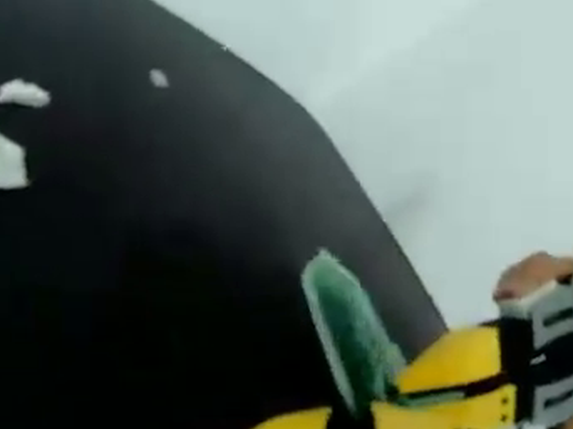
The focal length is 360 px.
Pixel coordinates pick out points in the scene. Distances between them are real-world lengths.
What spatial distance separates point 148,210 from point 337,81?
2.029 feet

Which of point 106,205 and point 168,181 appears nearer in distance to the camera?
point 106,205

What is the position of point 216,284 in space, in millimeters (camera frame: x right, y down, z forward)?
(-38, 36, 183)

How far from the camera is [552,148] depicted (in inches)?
19.34

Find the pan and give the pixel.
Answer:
(337, 317)

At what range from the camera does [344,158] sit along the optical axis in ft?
2.291

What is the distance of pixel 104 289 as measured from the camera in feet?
0.410

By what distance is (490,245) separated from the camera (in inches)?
21.21

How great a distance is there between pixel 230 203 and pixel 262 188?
0.063 m

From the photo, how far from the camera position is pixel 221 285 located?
0.608 ft

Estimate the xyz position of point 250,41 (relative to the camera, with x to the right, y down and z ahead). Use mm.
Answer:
(-68, -278, 521)

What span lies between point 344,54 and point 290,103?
0.480 ft

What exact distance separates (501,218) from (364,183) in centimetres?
26.9

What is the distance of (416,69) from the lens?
0.636 metres

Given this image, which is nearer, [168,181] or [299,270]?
[168,181]

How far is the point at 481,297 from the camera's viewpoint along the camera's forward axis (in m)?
0.536

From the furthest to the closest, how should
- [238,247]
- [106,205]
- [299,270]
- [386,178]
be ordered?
[386,178] → [299,270] → [238,247] → [106,205]

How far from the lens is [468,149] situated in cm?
57.3
